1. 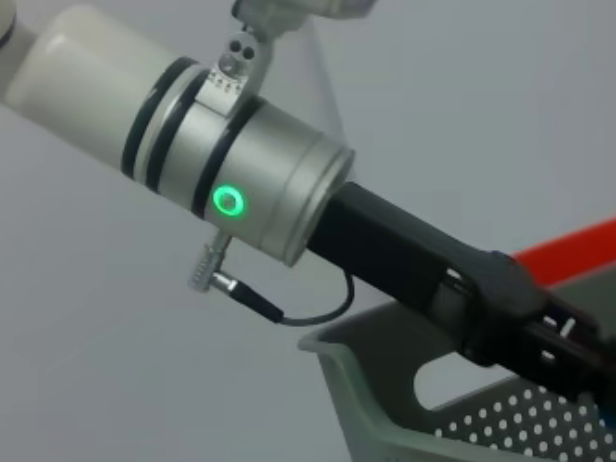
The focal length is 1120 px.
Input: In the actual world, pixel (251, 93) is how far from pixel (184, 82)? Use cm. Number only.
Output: 3.2
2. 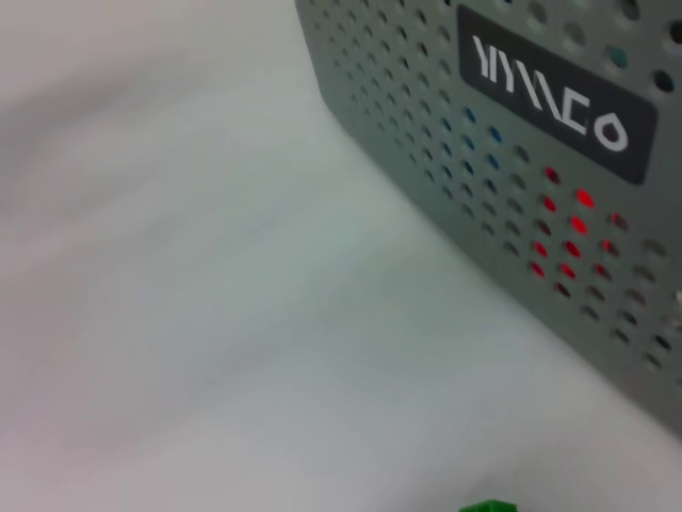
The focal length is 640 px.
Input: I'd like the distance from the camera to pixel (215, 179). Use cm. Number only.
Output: 29.8
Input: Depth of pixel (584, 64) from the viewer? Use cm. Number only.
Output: 12.7
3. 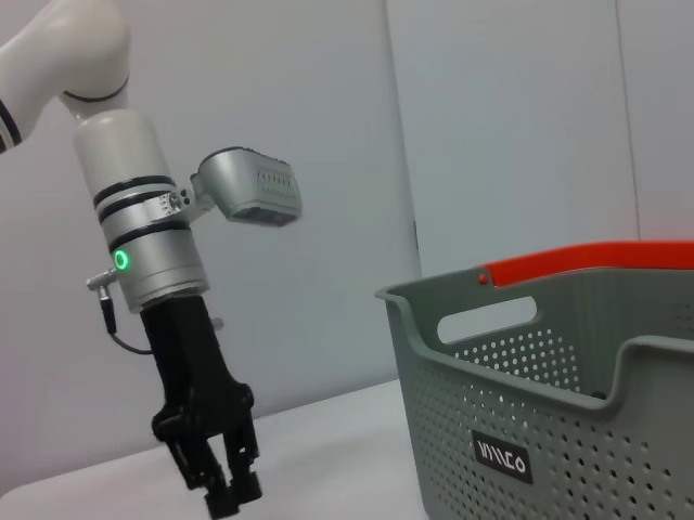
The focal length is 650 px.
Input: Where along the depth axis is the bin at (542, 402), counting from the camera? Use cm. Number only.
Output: 35.8
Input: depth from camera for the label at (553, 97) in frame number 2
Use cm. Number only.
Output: 14.2
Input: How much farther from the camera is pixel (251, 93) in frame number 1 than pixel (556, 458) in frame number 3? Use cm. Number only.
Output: 17.3
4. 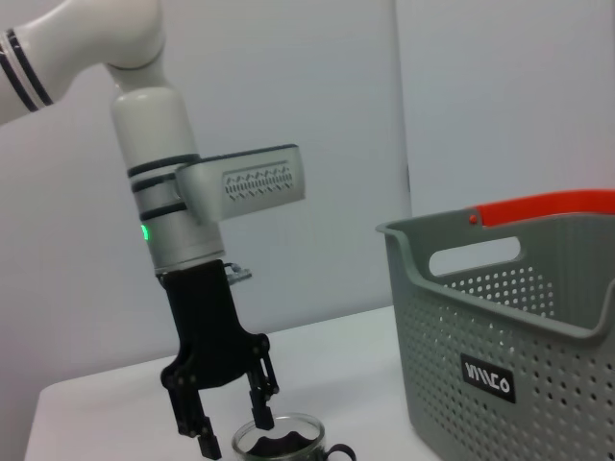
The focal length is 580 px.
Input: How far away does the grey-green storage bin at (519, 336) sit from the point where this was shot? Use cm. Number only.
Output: 36.3
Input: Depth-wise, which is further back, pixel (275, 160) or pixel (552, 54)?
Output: pixel (552, 54)
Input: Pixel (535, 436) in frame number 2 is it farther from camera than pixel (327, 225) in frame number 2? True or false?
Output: False.
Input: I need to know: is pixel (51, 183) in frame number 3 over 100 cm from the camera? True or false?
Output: False.
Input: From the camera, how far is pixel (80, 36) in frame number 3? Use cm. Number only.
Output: 48.2
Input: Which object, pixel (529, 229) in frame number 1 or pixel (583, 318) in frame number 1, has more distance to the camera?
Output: pixel (529, 229) in frame number 1
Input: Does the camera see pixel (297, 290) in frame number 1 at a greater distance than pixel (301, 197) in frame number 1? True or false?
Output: True.
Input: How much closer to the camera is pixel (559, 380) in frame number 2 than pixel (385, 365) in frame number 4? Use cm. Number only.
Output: 50.2
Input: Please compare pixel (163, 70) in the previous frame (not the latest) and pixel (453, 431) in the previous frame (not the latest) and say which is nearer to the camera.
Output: pixel (453, 431) in the previous frame (not the latest)
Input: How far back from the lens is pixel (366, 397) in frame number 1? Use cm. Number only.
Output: 49.1
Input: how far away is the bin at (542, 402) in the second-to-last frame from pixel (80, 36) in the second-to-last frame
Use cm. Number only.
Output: 40.5
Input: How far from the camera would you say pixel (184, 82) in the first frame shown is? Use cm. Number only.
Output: 52.8
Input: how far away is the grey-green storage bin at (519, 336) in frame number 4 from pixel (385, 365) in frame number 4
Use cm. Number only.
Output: 37.3
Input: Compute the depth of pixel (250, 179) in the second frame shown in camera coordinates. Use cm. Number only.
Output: 29.4
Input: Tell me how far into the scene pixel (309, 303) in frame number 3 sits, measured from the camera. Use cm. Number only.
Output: 94.0
